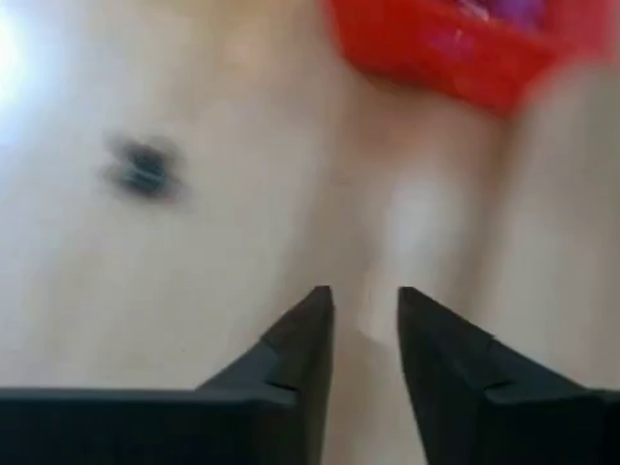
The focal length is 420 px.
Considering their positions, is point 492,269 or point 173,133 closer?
point 492,269

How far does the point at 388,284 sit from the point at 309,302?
8.4 centimetres

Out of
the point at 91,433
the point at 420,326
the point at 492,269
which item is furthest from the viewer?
the point at 492,269

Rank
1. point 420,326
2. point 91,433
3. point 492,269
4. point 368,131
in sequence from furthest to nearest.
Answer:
point 368,131
point 492,269
point 420,326
point 91,433

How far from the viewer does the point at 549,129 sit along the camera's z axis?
0.632 feet

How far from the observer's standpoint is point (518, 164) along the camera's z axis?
0.613 ft

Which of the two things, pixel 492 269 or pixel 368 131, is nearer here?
pixel 492 269

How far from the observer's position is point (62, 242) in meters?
0.177

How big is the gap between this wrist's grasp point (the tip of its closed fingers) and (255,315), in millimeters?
71

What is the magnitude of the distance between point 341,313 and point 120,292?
8.9 cm

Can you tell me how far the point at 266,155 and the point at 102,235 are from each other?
0.252 ft

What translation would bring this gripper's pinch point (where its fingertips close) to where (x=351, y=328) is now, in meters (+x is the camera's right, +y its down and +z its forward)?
(0.001, 0.018, 0.056)

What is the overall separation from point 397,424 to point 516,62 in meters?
0.147

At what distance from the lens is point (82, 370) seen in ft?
0.529

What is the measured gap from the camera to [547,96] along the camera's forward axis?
0.650 feet

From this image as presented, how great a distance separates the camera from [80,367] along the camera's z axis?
16.1 cm

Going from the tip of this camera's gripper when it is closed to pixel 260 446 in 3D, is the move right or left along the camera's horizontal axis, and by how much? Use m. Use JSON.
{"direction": "left", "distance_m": 0.020}

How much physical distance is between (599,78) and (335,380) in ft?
0.643

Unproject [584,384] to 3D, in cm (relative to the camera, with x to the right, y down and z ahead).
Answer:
(10.8, 6.0, 15.7)

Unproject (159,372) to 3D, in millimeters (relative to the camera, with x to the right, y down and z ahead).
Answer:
(-57, 53, 161)

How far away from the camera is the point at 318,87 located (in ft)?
0.659

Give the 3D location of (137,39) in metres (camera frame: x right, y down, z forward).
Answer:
(-0.085, -0.095, 0.210)

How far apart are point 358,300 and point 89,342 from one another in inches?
4.16

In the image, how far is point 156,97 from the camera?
0.199 meters

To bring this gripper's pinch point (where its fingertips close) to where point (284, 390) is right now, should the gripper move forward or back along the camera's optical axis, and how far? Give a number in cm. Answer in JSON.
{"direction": "back", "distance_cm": 5.1}

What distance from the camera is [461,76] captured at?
181 mm

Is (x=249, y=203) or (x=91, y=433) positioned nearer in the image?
(x=91, y=433)
